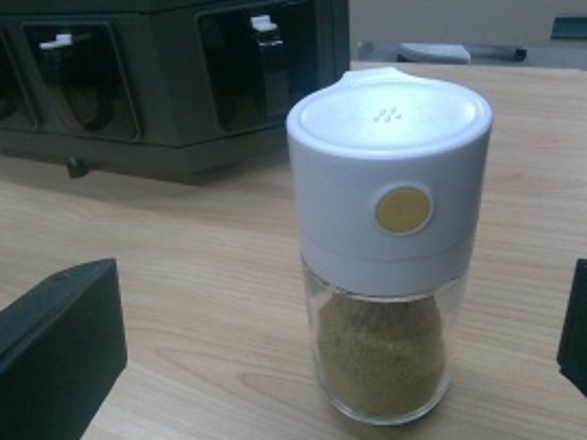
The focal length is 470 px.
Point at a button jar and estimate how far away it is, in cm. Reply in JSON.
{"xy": [389, 244], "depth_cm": 14.3}
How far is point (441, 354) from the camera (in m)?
0.188
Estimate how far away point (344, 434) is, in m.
0.211
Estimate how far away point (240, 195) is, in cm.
39.0
